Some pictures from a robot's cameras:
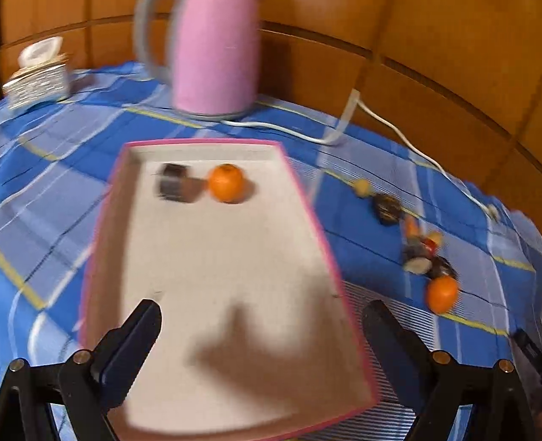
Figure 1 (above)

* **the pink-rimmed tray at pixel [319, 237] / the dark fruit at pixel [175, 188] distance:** 5.6 inches.
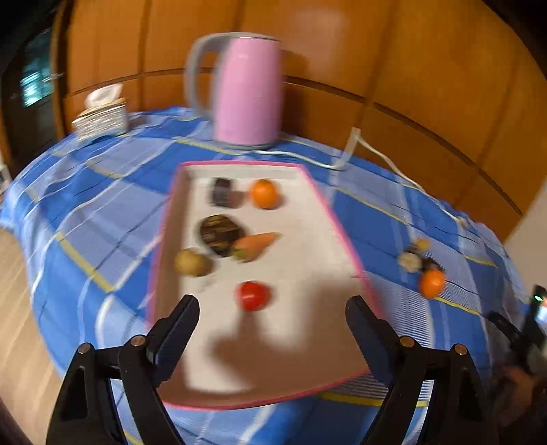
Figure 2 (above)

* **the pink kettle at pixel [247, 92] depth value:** 12.1 inches.
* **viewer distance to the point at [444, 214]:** 14.7 inches.
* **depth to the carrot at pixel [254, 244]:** 8.2 inches.
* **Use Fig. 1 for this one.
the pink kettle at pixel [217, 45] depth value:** 11.7 inches.
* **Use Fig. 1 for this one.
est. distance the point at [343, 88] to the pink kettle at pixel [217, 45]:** 11.1 inches.
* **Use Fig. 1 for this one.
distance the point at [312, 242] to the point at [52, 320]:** 9.4 inches.
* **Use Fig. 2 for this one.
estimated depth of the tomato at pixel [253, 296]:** 6.5 inches.
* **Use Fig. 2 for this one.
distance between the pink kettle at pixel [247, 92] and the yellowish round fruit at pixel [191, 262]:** 12.3 inches.
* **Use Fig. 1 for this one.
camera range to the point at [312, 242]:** 9.2 inches.
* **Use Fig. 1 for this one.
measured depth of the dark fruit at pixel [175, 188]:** 9.3 inches.
